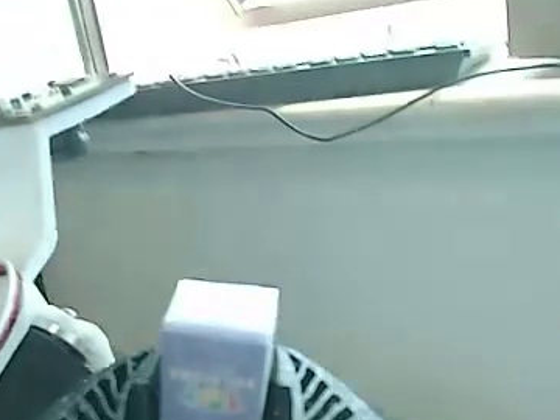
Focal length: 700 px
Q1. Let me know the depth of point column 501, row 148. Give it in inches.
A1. 17.7 inches

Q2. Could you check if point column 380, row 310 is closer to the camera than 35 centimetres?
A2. no

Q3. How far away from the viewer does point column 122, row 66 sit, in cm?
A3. 89.4 centimetres

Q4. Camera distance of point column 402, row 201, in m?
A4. 0.506 metres

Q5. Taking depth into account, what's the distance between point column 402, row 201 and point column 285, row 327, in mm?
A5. 173 millimetres

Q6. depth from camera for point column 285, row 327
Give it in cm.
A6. 61.2 centimetres

